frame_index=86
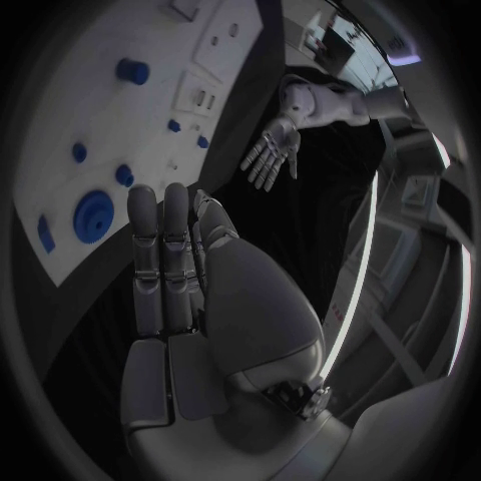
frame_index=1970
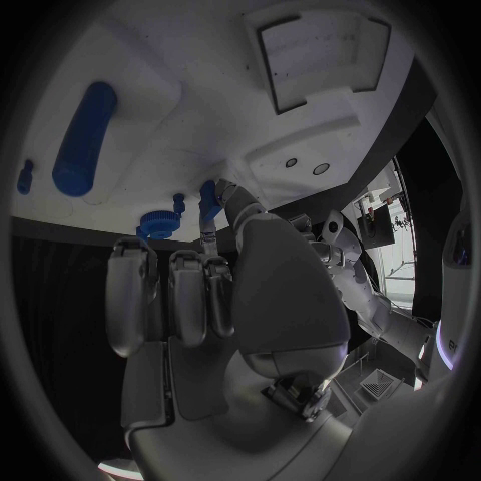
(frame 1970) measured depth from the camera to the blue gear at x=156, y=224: 17 cm
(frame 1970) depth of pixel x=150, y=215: 16 cm
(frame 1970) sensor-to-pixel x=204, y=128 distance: 8 cm
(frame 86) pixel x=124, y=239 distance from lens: 21 cm
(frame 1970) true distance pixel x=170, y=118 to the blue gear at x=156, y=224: 13 cm
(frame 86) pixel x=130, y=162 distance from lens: 14 cm
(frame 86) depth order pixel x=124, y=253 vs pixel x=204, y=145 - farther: pixel x=204, y=145
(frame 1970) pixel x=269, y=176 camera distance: 14 cm
